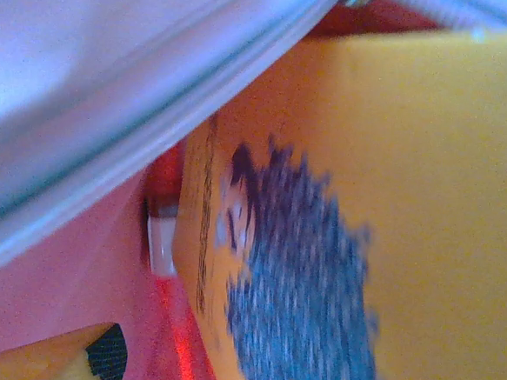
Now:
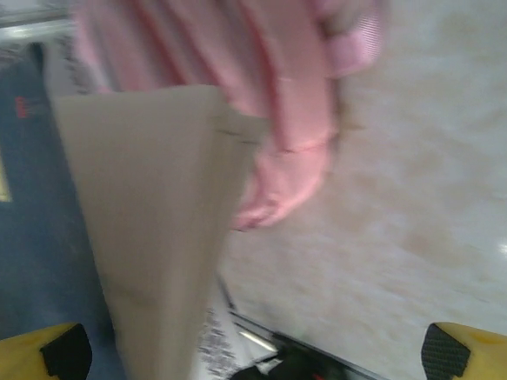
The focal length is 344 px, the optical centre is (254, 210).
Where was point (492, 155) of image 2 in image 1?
out of view
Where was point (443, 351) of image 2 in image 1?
on the gripper
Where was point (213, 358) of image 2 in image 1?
out of view
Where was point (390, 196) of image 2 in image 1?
out of view
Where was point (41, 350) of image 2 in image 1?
on the gripper
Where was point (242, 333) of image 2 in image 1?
out of view
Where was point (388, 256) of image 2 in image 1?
out of view
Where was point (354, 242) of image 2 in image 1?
out of view
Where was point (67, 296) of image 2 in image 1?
moved
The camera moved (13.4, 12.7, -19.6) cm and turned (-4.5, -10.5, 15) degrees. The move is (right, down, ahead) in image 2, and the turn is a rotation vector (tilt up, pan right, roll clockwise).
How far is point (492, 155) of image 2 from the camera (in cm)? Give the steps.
Match in image 1: out of view, so can't triangulate
Depth ≈ 19.6 cm
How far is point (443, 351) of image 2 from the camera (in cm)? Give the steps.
Match in image 1: it moves with the camera, so can't triangulate
Depth ≈ 8.4 cm
